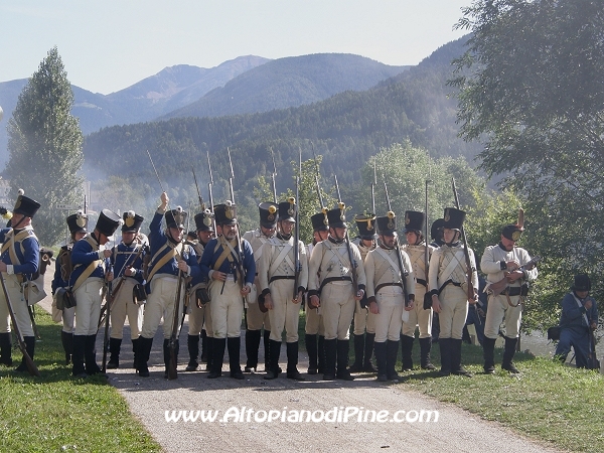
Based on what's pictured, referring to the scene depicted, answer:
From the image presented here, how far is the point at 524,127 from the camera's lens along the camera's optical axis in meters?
21.2

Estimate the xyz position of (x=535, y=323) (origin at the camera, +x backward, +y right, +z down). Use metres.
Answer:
(-22.31, 6.29, 2.62)

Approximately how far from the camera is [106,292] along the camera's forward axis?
12.2 m

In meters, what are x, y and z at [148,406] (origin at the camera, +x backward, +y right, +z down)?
(-9.84, -1.83, 2.14)

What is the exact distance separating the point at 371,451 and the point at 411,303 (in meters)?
4.64

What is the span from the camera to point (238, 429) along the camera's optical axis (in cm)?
895

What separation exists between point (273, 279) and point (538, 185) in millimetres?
10896

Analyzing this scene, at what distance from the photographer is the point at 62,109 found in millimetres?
60656

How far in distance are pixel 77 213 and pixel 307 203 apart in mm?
14982

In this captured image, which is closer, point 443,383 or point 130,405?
point 130,405

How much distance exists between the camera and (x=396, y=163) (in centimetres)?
7088

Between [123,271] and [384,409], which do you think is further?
[123,271]

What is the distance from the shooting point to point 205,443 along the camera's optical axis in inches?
329

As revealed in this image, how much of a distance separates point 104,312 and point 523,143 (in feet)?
38.6

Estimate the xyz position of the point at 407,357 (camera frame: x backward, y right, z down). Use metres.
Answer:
(-13.58, 1.73, 2.16)

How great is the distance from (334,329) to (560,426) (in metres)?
3.95

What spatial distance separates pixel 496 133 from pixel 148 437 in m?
15.5

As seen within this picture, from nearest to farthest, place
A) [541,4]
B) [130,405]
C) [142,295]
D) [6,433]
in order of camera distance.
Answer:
[6,433] < [130,405] < [142,295] < [541,4]

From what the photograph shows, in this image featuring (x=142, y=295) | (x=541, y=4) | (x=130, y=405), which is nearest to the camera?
(x=130, y=405)

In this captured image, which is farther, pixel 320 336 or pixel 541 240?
pixel 541 240

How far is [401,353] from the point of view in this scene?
15180mm

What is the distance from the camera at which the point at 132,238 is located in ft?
41.8

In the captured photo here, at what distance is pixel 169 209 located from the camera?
12094 millimetres
